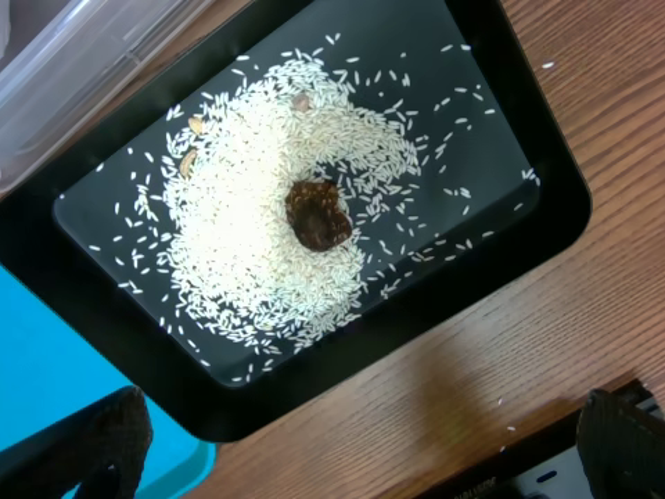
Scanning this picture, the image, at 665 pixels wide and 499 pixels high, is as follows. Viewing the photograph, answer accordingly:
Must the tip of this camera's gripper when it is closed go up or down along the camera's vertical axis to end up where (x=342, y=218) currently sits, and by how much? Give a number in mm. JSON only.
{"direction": "up", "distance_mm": 53}

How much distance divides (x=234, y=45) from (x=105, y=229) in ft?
0.436

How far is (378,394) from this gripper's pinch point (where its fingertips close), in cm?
24.6

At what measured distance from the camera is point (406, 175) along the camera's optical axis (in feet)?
0.860

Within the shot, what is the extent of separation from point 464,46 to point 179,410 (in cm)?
27.2

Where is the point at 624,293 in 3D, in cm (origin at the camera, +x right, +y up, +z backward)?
(20.3, -3.0, -29.8)

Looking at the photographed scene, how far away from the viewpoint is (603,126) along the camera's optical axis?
0.255 metres

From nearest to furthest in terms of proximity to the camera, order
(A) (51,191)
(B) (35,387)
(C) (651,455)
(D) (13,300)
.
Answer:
1. (C) (651,455)
2. (A) (51,191)
3. (D) (13,300)
4. (B) (35,387)

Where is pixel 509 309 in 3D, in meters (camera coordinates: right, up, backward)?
(0.122, -0.041, -0.302)

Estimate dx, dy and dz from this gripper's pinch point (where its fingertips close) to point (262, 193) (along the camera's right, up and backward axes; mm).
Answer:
(-46, 67, -167)

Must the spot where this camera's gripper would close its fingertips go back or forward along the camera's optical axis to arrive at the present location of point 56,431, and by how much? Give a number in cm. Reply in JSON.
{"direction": "back", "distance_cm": 2.0}

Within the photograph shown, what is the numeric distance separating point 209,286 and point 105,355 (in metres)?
0.068

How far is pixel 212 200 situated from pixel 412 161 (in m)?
0.118

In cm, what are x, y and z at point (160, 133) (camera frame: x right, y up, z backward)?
(-9.4, 6.4, -25.3)

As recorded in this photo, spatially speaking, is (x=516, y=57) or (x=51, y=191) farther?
(x=51, y=191)

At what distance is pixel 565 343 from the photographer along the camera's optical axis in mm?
313

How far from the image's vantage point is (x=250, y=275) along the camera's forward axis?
11.22 inches

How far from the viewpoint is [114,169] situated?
0.261m

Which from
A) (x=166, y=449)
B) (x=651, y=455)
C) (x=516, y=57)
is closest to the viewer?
(x=651, y=455)

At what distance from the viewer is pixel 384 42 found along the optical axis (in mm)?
235

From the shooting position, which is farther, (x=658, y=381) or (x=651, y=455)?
(x=658, y=381)

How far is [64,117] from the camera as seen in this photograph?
9.72 inches

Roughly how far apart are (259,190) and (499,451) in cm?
26.3

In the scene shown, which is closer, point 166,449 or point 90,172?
point 90,172

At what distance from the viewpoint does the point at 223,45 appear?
22.1 cm

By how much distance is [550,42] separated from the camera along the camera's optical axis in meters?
0.238

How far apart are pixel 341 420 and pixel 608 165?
0.830 feet
